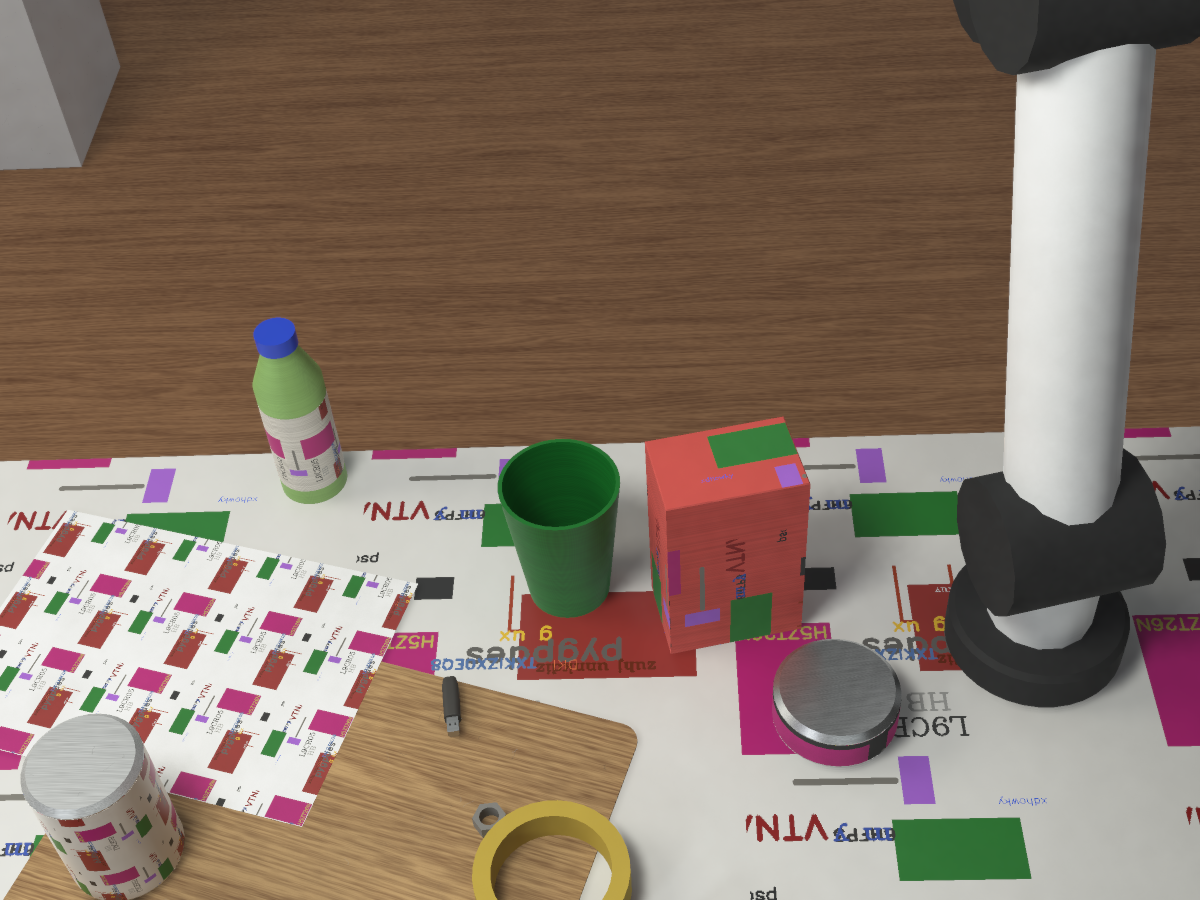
depth to the nut near (484, 813): 103.7cm.
depth to the cup near (560, 499): 115.1cm.
depth to the box near (727, 533): 103.9cm.
depth to pixel (361, 677): 112.2cm.
depth to pixel (731, 810): 103.6cm.
depth to pixel (137, 810): 96.1cm.
camera-to-pixel (1165, 2) distance: 80.5cm.
